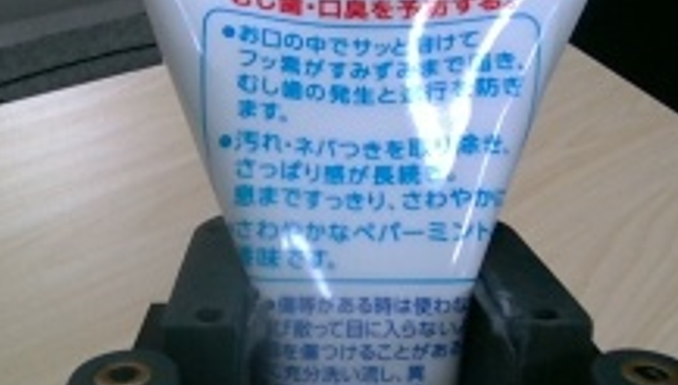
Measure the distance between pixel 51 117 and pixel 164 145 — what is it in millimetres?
61

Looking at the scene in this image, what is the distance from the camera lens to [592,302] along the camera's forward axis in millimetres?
330

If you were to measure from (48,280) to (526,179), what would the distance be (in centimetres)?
25.7

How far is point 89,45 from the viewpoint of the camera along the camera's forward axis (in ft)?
5.17

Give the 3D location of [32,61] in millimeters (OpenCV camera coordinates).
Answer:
(-697, -299, 1502)

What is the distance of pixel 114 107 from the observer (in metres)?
0.36

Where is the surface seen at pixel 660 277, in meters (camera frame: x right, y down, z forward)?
(0.162, 0.043, 0.354)

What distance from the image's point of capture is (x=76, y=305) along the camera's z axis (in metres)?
0.27

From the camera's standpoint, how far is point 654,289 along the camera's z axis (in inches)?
13.60

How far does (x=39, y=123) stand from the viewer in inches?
13.28

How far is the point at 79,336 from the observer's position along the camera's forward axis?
256mm

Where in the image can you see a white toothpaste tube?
(357, 114)

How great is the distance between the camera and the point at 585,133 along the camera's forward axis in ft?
1.42
